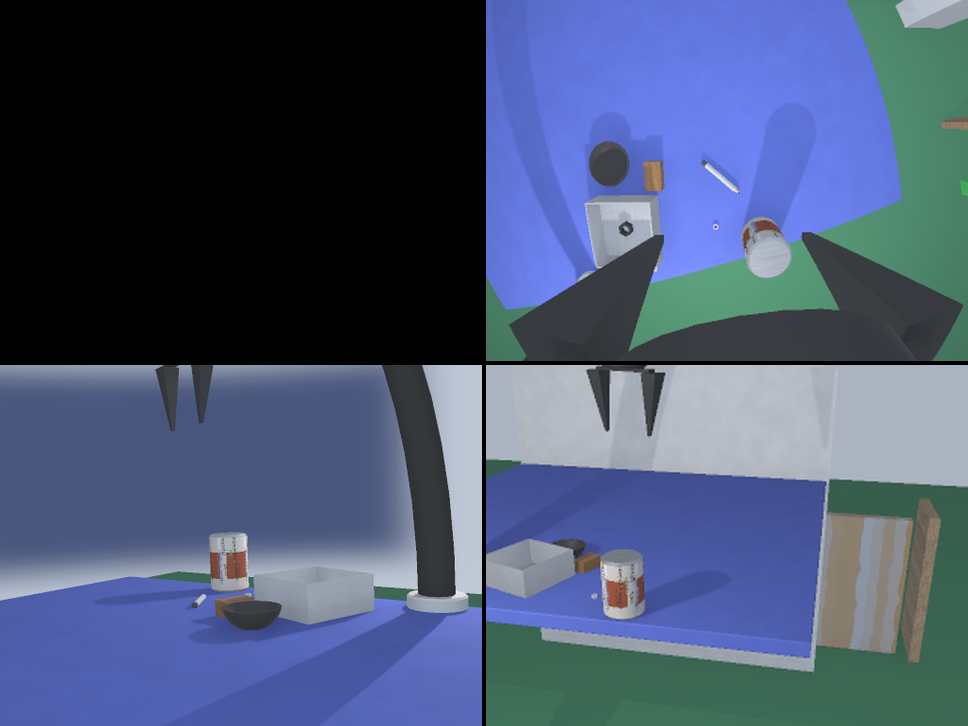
spatial distance the pen near (720,176) to the block near (654,176): 0.119 meters.
lens-to-bowl near (608,163) distance: 0.448 meters.
proximity winner the pen near (720,176) vs the can near (765,248): The can.
range the bin near (611,222) to the bowl near (608,163): 0.120 meters.
spatial distance the can near (765,248) to the spot at (872,99): 0.370 meters.
